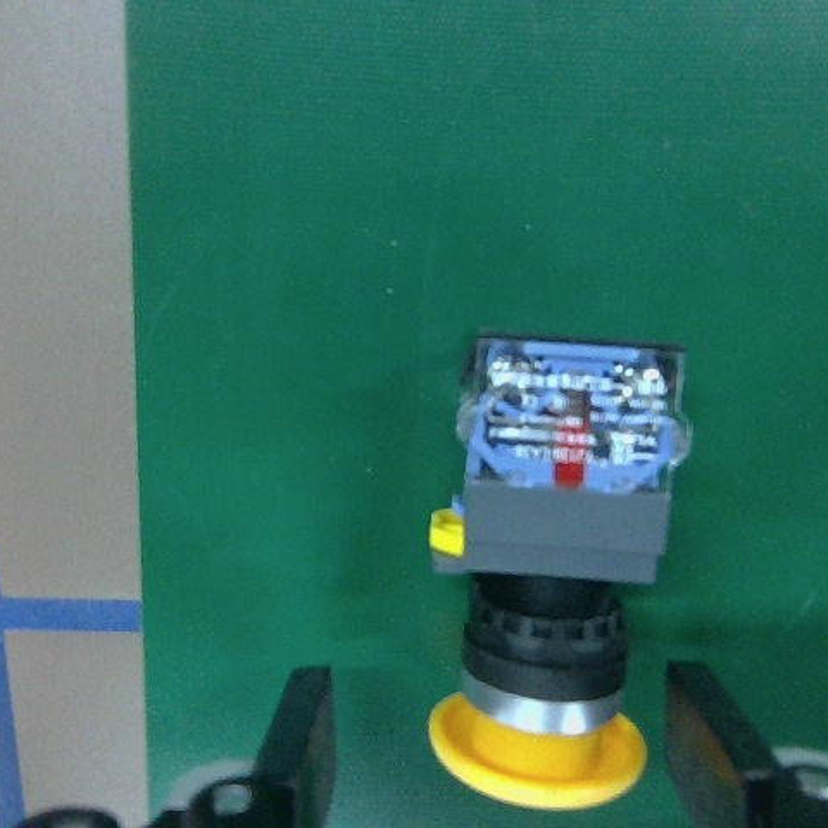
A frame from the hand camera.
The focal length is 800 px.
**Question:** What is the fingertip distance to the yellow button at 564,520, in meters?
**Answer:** About 0.048 meters.

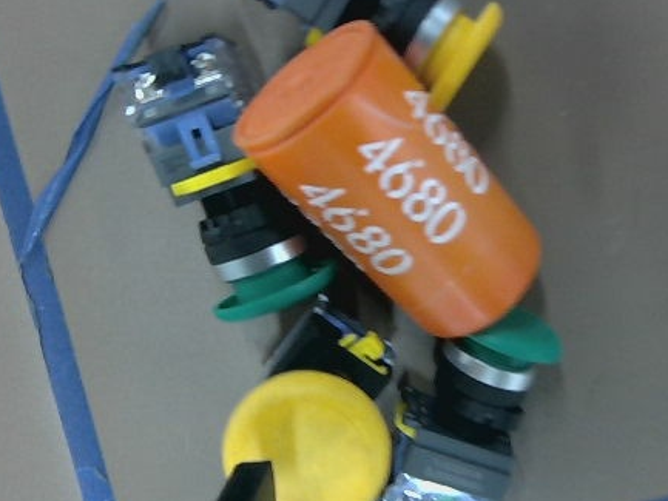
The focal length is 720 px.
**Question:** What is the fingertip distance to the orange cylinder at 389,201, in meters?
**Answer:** About 0.066 meters.

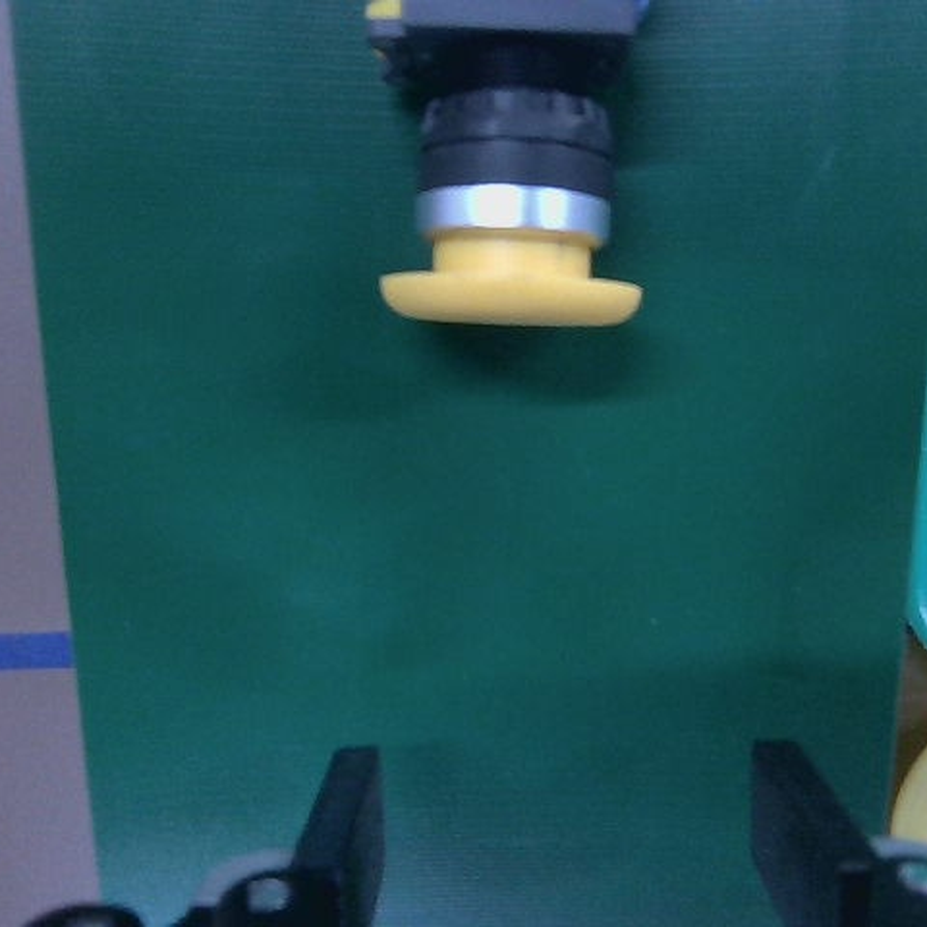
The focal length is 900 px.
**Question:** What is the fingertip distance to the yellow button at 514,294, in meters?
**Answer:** About 0.088 meters.

